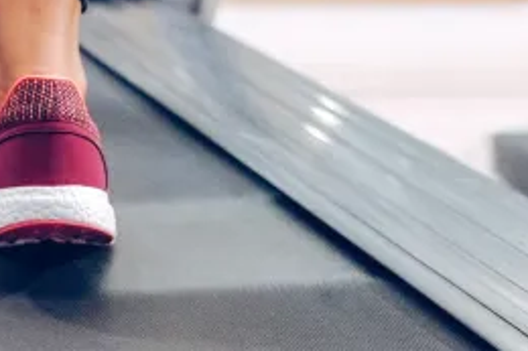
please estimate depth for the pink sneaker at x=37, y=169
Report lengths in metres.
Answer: 1.093 m
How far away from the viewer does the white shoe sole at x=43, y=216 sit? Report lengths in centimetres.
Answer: 109.5 cm
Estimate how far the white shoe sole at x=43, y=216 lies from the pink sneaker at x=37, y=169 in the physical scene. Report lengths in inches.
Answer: 1.1 in
